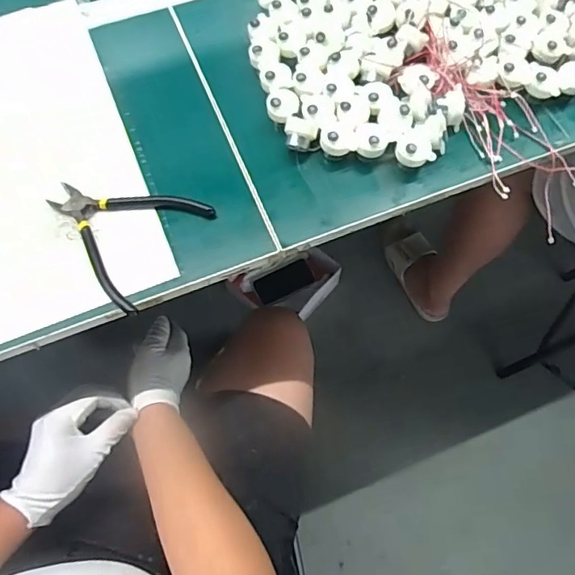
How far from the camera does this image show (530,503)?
1023 millimetres

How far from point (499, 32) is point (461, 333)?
75.5cm

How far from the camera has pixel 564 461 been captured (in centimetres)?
104.5

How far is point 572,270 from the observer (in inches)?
42.11

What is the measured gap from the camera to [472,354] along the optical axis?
1.14 metres

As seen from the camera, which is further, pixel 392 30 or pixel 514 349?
pixel 514 349

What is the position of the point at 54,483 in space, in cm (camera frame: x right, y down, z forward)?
(-22.3, 18.7, 47.9)

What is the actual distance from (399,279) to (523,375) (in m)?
0.34

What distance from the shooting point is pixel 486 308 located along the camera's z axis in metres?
1.15

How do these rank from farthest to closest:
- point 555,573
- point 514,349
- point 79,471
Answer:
1. point 514,349
2. point 555,573
3. point 79,471

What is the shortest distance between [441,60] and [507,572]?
0.94 metres

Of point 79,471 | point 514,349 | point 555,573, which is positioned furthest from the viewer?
point 514,349

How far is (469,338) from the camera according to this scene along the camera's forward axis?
115.2 cm

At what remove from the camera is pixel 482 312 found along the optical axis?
1.15m

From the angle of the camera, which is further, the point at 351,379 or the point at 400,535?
the point at 351,379

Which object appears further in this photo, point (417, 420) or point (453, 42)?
point (417, 420)

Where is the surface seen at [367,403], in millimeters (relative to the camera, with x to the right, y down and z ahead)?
(183, 265, 1145)

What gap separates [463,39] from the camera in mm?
524

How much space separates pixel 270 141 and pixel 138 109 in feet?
0.48

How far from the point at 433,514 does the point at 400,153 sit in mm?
832

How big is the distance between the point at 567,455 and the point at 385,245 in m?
0.58

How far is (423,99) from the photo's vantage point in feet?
1.62

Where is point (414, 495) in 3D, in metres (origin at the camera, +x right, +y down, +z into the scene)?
(0.266, 0.434, 1.047)
